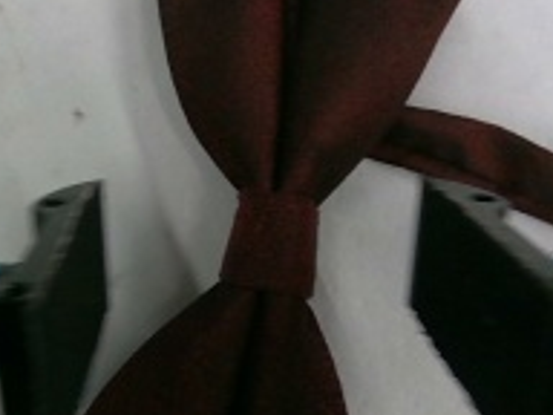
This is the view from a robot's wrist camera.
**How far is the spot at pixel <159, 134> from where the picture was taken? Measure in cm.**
11.9 cm

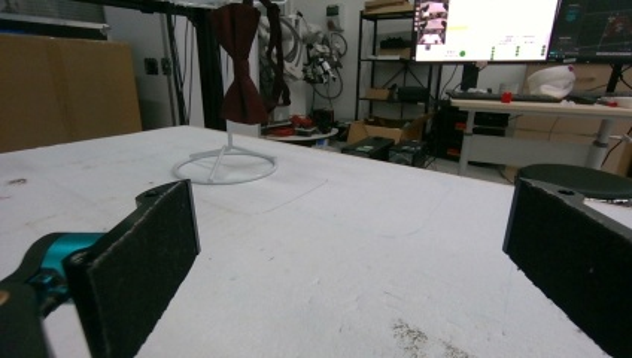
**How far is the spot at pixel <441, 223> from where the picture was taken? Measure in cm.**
29.4 cm

